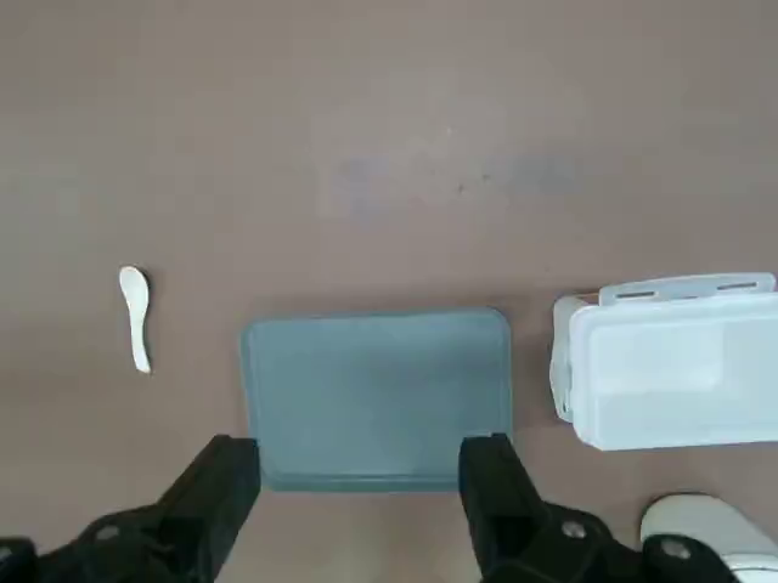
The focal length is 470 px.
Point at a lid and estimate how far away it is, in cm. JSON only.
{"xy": [366, 401], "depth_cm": 62.2}
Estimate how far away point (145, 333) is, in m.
0.642
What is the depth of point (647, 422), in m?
0.519
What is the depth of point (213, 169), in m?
0.593
